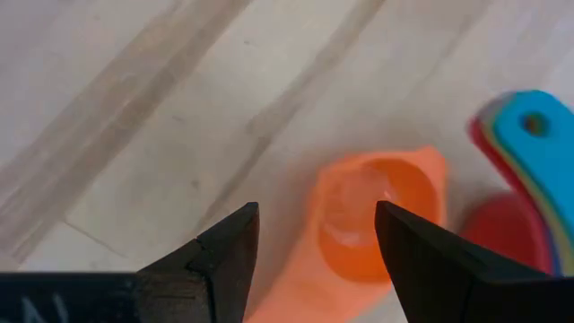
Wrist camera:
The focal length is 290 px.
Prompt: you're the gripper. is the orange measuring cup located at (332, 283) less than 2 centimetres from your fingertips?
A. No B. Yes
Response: A.

